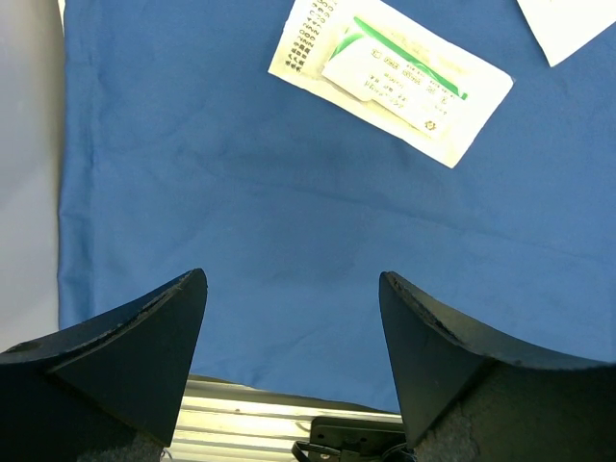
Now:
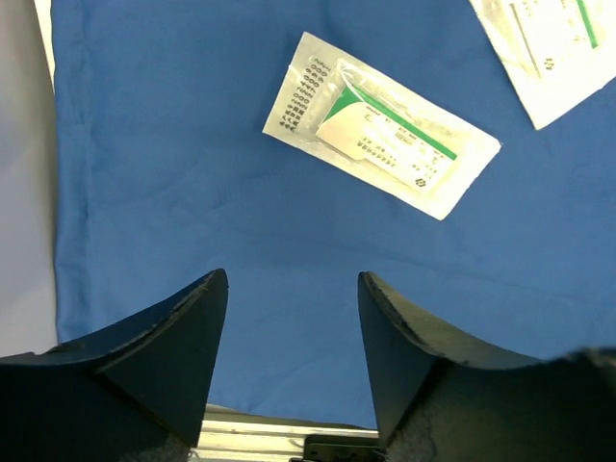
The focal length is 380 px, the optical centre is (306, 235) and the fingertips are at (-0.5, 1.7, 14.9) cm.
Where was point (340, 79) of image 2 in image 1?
[346, 13]
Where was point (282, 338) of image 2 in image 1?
[288, 302]
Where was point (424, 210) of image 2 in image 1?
[434, 156]
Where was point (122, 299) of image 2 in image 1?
[126, 256]
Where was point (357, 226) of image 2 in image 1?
[365, 176]
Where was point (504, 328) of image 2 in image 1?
[523, 294]
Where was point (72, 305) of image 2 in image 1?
[75, 258]
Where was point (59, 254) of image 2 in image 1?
[63, 203]
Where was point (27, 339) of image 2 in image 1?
[28, 289]
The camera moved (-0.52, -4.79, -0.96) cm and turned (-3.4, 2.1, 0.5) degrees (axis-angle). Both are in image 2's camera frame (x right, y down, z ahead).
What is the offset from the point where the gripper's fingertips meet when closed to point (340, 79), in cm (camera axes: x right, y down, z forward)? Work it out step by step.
Same point in image 1: (346, 13)
Lens distortion: small
Without the rotation = (346, 13) rotated by (3.4, -2.1, -0.5) degrees = (331, -18)
Parallax in y = -18 − 79 = -97 px
Pixels from centre = -18 − 235 = -253 px
Depth = (focal length × move down − pixels from centre × move ahead) ÷ parallax = (380 × (-4.79) − (-253) × (-0.96)) ÷ (-97) = (-1820.2 − 242.88) ÷ (-97) = -2063.08 ÷ (-97) = 21.3 cm
Right of the camera = (x − centre x) × depth ÷ focal length = (340 − 306) × 21.3 ÷ 380 = 1.9 cm
Down from the camera = (y − centre y) × depth ÷ focal length = (79 − 235) × 21.3 ÷ 380 = -8.7 cm
Offset = (right, down, depth) − fingertips = (1.9, -8.7, 21.3) − (-0.5, 1.7, 14.9) = (2.4, -10.4, 6.4) cm
Is that point where the fingertips would close? no
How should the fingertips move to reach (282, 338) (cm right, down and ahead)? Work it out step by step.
Same point in image 1: (288, 302)
Lens distortion: small
Without the rotation = (288, 302) rotated by (3.4, -2.1, -0.5) degrees = (275, 279)
Parallax in y = 279 − 338 = -59 px
Pixels from centre = 279 − 235 = 44 px
Depth = (focal length × move down − pixels from centre × move ahead) ÷ parallax = (380 × (-4.79) − 44 × (-0.96)) ÷ (-59) = (-1820.2 − (-42.24)) ÷ (-59) = -1777.96 ÷ (-59) = 30.1 cm
Right of the camera = (x − centre x) × depth ÷ focal length = (282 − 306) × 30.1 ÷ 380 = -1.9 cm
Down from the camera = (y − centre y) × depth ÷ focal length = (338 − 235) × 30.1 ÷ 380 = 8.2 cm
Offset = (right, down, depth) − fingertips = (-1.9, 8.2, 30.1) − (-0.5, 1.7, 14.9) = (-1.4, 6.5, 15.2) cm
Is that point where the fingertips would close? no
